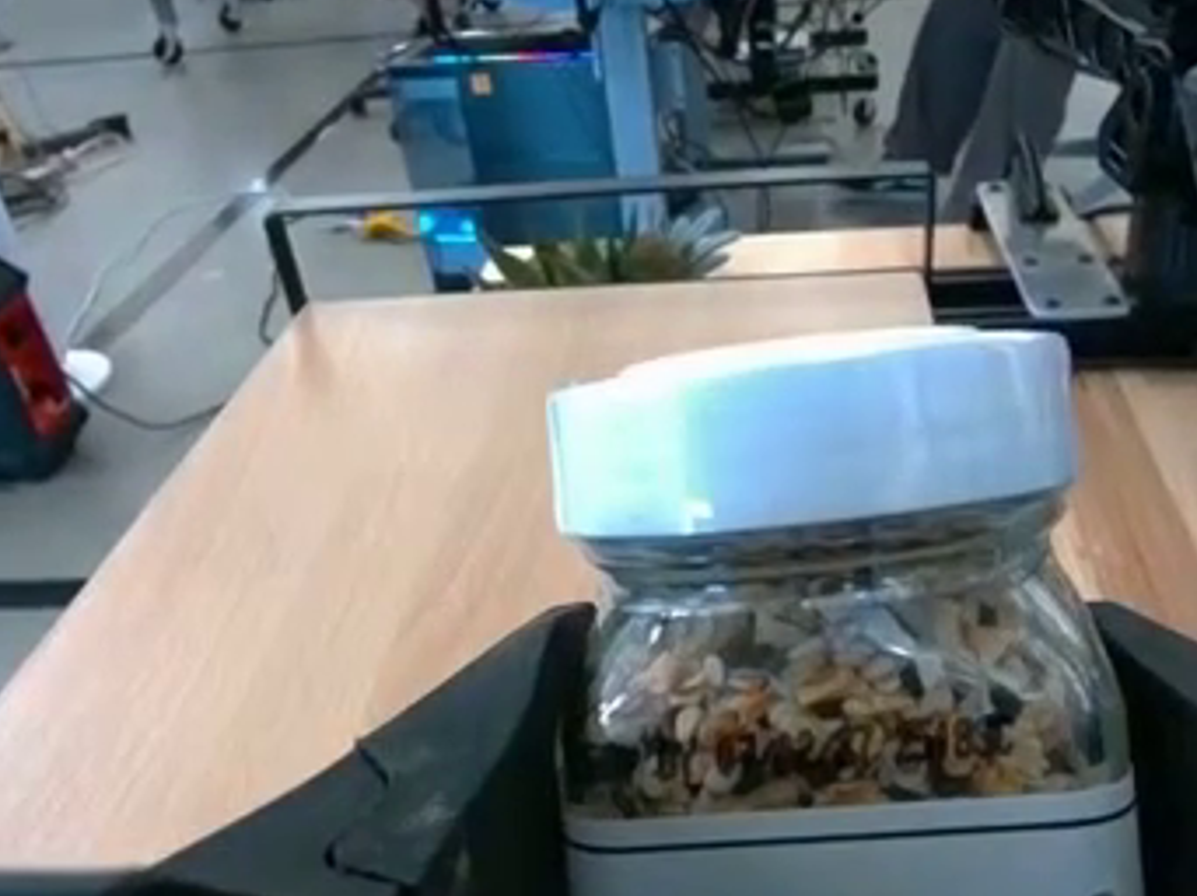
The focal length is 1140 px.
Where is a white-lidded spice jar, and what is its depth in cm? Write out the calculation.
Position in the image: (859, 866)
Endpoints: (570, 737), (1114, 696)
Apparent size = sqrt((1114 - 570)^2 + (737 - 696)^2) = 546 px
Real size: about 4.2 cm
Distance from the camera = focal length * real size / apparent size = 1140 * 4.2 / 546 = 8.8 cm
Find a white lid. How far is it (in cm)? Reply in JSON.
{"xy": [820, 428], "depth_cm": 8.1}
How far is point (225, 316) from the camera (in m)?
2.830
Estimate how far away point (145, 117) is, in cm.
415.9
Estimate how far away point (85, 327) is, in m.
2.839
